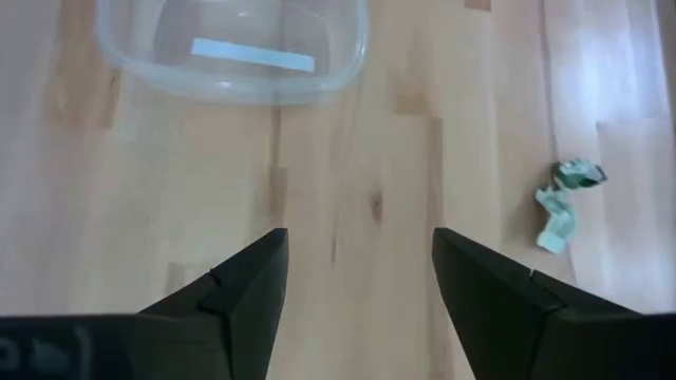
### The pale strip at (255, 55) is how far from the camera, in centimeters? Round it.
23

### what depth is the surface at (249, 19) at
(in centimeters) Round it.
24

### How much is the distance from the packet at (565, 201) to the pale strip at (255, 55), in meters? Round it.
0.24

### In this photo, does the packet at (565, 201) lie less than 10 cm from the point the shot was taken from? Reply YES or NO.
NO

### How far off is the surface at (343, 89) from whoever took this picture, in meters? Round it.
0.24

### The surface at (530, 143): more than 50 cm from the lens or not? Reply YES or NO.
NO

